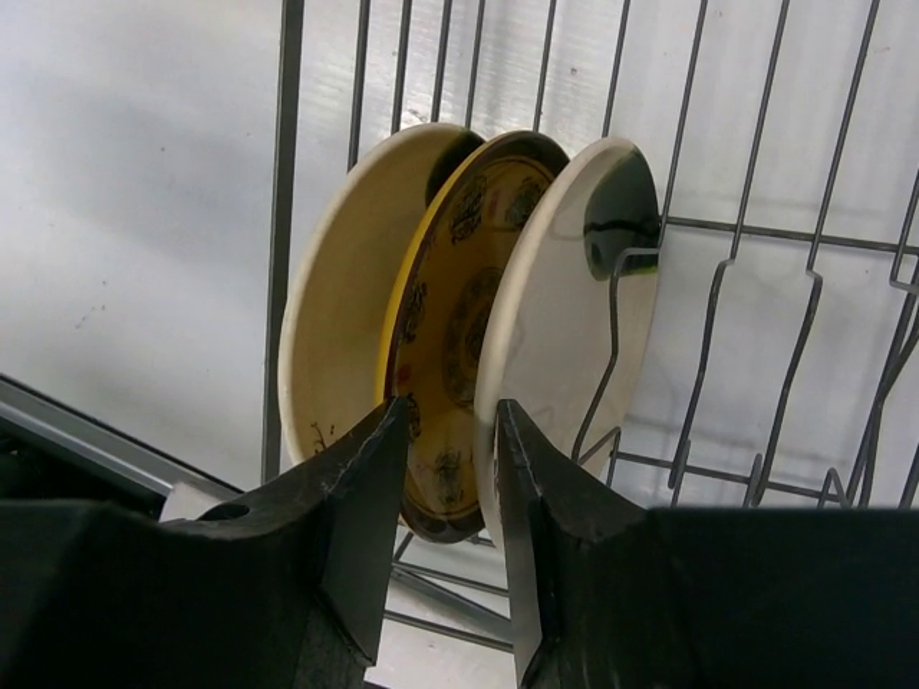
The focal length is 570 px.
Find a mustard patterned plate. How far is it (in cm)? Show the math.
Position in the image: (468, 287)
Edge pixels: (409, 527), (500, 136)
Apparent span = sqrt((500 - 409)^2 + (527 - 136)^2) = 401 px
Physical span ≈ 12.6 cm
Depth = focal length * physical span / apparent span = 570 * 12.6 / 401 = 17.9 cm
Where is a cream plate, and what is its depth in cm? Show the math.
Position in the image: (338, 302)
Edge pixels: (291, 456), (422, 125)
Apparent span = sqrt((422 - 291)^2 + (456 - 125)^2) = 356 px
Physical span ≈ 11.1 cm
Depth = focal length * physical span / apparent span = 570 * 11.1 / 356 = 17.8 cm
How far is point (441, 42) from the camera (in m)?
0.265
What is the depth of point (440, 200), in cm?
16.4
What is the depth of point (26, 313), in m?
0.355
